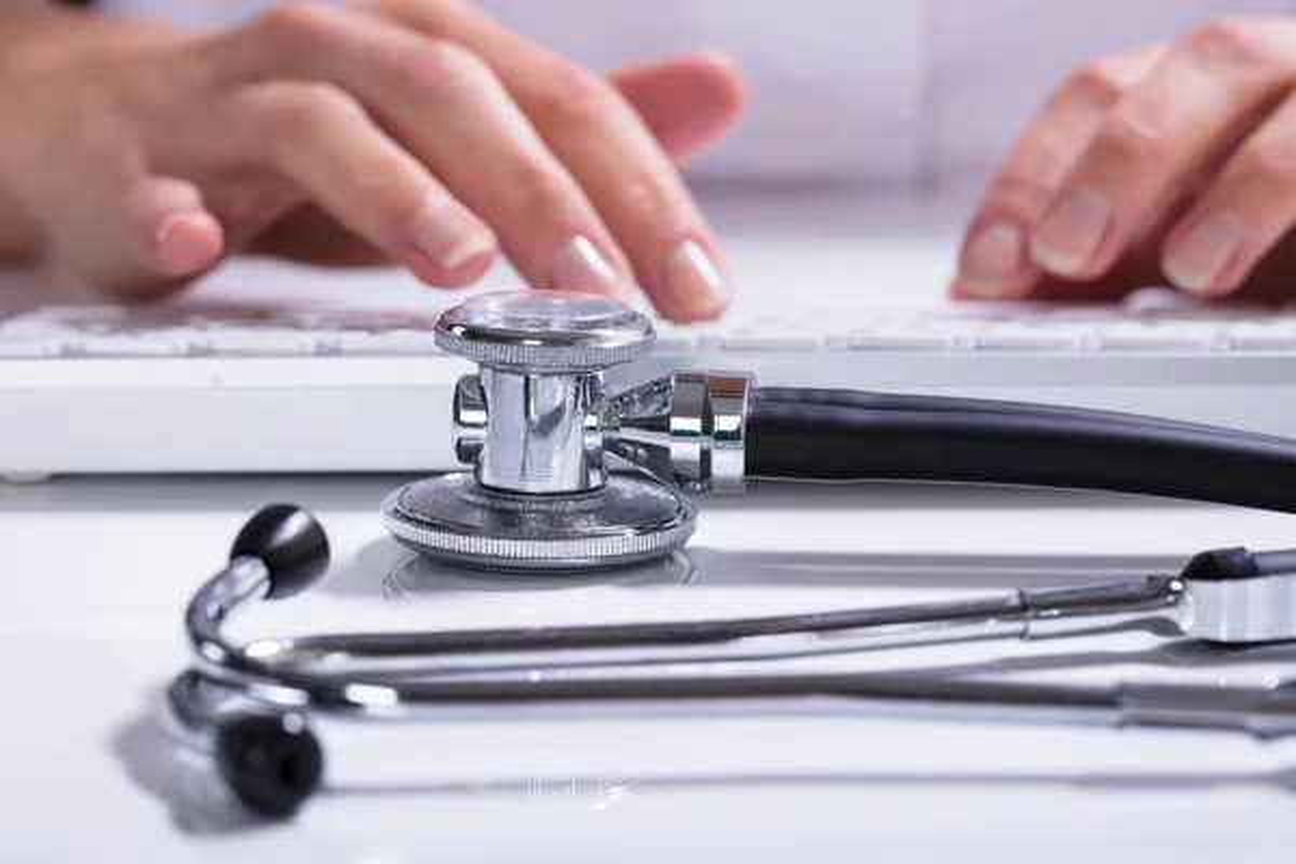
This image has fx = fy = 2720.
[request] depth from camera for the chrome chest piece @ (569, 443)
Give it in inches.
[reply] It's roughly 15.8 inches from the lens.
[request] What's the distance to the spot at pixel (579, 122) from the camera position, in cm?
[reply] Looks like 60.2 centimetres.
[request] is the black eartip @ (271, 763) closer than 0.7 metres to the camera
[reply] Yep
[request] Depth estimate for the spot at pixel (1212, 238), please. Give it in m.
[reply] Roughly 0.549 metres from the viewpoint.
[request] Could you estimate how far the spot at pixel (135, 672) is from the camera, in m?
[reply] It's roughly 0.361 metres from the lens.
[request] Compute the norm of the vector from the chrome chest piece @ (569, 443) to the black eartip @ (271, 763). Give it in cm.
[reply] Just about 10.0 centimetres.
